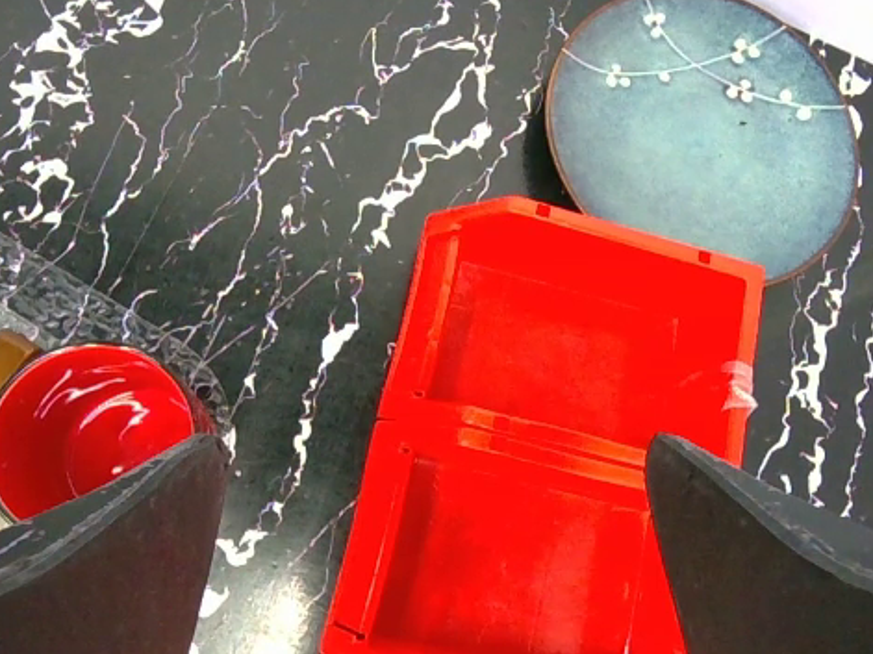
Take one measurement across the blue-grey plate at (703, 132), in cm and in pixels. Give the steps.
True size: about 21.1 cm
Edge pixels: (555, 66), (857, 179)
Size in the image = sqrt((857 - 555)^2 + (179 - 66)^2) = 322 px
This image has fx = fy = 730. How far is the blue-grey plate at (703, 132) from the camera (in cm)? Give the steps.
Distance = focal length * true size / size in the image = 730 * 21.1 / 322 = 47.8 cm
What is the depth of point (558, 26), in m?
0.490
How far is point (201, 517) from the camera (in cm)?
13.4
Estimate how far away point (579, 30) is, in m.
0.461
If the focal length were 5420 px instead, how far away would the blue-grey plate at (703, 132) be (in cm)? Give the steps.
Distance = focal length * true size / size in the image = 5420 * 21.1 / 322 = 355.2 cm
